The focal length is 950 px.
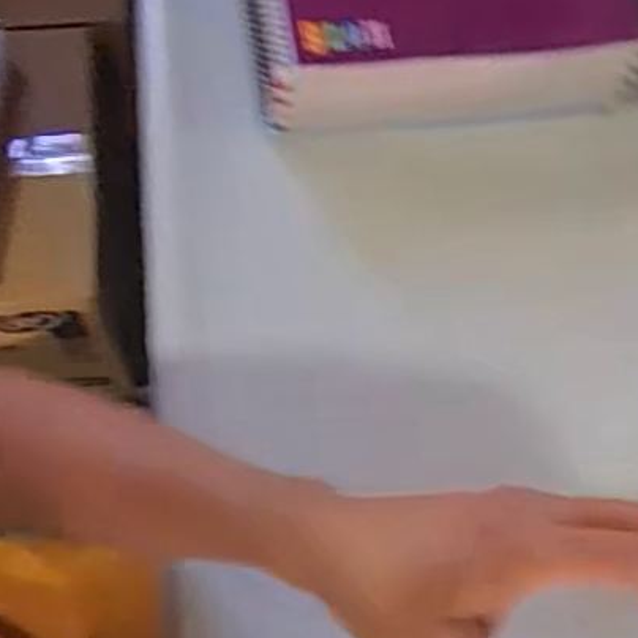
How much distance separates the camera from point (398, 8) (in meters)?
0.724

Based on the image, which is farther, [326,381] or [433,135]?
[433,135]

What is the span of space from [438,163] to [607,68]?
104mm

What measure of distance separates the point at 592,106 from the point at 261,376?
10.01 inches

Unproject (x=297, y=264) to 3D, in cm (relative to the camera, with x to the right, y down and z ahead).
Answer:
(-1.2, -3.0, 52.4)

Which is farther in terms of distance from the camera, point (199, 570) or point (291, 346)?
point (199, 570)

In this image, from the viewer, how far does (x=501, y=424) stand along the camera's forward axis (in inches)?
19.03

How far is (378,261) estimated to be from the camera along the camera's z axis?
521 millimetres

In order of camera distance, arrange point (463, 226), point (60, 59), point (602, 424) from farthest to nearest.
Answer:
point (60, 59) > point (463, 226) > point (602, 424)

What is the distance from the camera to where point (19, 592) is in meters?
0.593

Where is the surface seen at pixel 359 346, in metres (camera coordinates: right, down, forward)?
(0.021, 0.014, 0.493)

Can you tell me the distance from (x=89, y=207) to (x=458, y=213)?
1.845 ft

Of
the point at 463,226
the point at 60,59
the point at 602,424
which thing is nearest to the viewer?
the point at 602,424

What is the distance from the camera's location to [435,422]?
484 mm

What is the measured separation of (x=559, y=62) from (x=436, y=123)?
0.075m

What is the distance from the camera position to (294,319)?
0.506 meters

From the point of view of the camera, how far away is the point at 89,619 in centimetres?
59.0

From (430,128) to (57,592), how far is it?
1.202 feet

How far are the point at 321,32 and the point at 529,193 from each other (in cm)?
14.4

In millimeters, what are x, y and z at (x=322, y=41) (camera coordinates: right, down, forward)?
(2, -144, 502)

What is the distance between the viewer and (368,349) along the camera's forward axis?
49.1 centimetres

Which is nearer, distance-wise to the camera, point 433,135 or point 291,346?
point 291,346

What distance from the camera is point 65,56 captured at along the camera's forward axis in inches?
40.95
